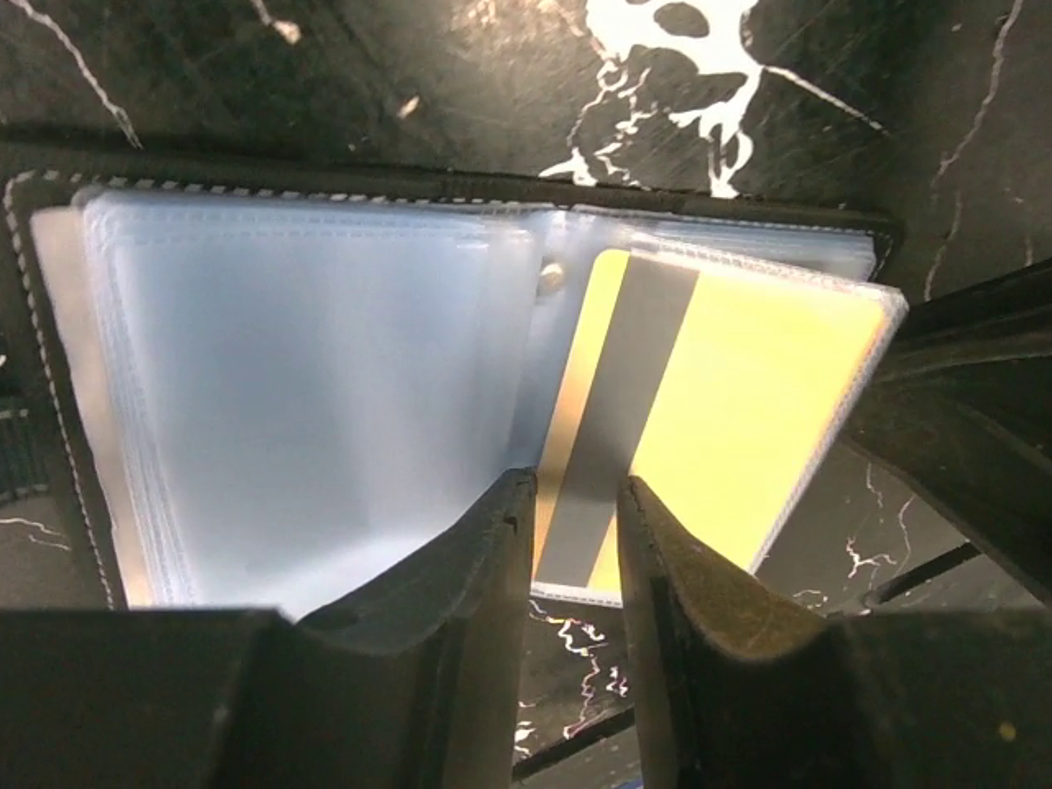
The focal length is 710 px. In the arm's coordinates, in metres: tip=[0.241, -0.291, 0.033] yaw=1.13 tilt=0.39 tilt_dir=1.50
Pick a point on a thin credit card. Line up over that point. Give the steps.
Thin credit card: at (724, 346)
Going straight down, the gripper lands at: (567, 478)
Offset right in the image ≈ 0.030 m
Offset up in the image ≈ 0.031 m
Image right, in the arm's axes = (cos(yaw), sin(yaw)) = (cos(1.13), sin(1.13)) = (0.427, 0.904)
Image up, in the arm's axes = (-sin(yaw), cos(yaw)) = (-0.904, 0.427)
Move = offset right × image right + offset up × image up = 0.030 × (0.427, 0.904) + 0.031 × (-0.904, 0.427) = (-0.015, 0.040) m
Target = tip + move = (0.241, -0.291) + (-0.015, 0.040) = (0.226, -0.251) m
Distance to move = √((-0.015)² + 0.040²) = 0.043 m
Lined up already (within 0.02 m)? 0.043 ≥ 0.02, so no
